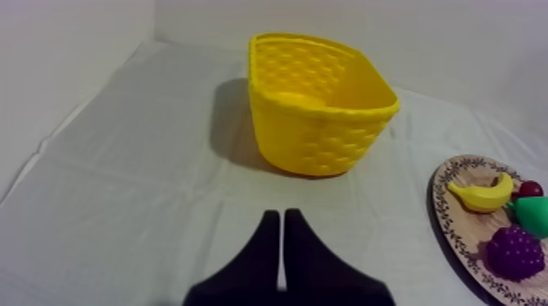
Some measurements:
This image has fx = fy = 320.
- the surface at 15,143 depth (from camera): 311 mm
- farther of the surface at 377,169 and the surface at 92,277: the surface at 377,169
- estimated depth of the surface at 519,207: 386 mm
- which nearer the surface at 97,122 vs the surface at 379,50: the surface at 97,122
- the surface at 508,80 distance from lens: 631 mm
